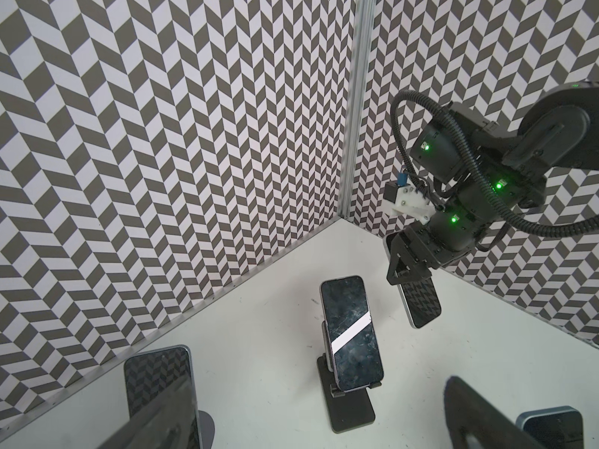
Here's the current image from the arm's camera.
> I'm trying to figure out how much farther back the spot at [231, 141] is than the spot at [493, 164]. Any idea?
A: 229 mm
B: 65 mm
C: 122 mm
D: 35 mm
A
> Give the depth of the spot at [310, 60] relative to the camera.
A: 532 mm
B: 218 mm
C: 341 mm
A
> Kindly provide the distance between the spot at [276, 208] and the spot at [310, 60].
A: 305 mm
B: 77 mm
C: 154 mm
A
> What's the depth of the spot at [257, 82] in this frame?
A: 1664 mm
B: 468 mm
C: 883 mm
B
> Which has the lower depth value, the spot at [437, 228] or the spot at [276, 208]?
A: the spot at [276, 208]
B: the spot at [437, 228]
B
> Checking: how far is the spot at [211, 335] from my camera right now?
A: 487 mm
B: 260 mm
A
